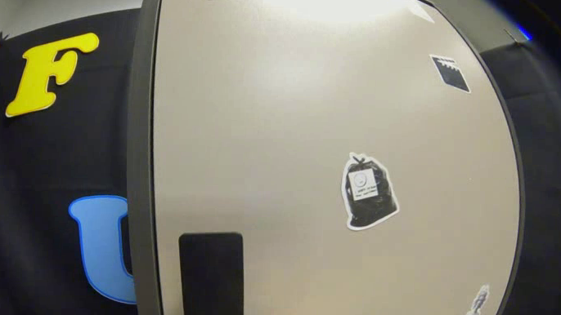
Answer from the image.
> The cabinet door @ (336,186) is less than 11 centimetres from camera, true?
no
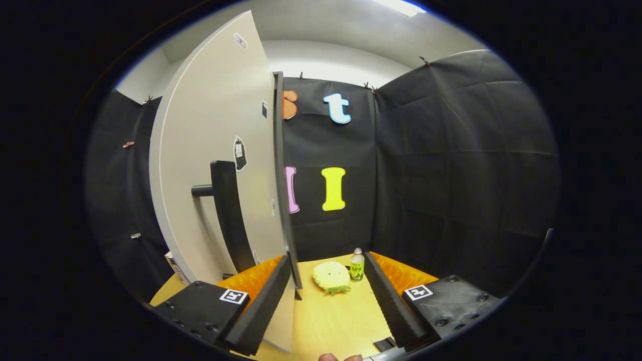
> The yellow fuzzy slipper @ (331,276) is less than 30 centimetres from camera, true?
no
